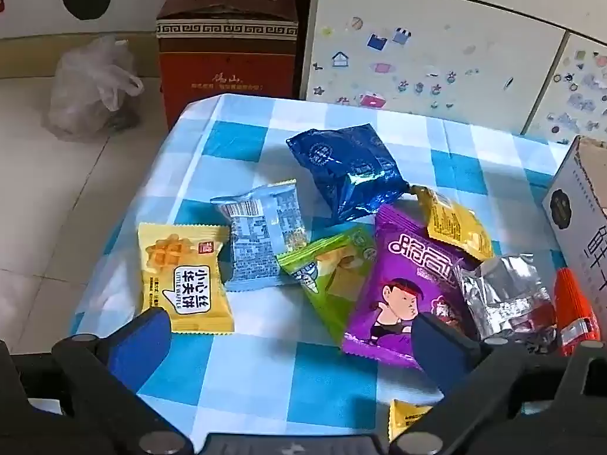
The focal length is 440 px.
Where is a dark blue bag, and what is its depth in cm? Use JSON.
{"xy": [346, 171], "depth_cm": 32.4}
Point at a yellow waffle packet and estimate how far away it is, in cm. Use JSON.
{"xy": [182, 277], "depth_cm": 28.6}
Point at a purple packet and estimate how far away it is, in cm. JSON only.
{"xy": [398, 287], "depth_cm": 25.4}
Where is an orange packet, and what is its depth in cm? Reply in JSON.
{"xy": [573, 310], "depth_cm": 22.8}
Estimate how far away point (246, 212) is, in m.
0.32
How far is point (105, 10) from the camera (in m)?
0.84
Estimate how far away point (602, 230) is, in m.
0.28
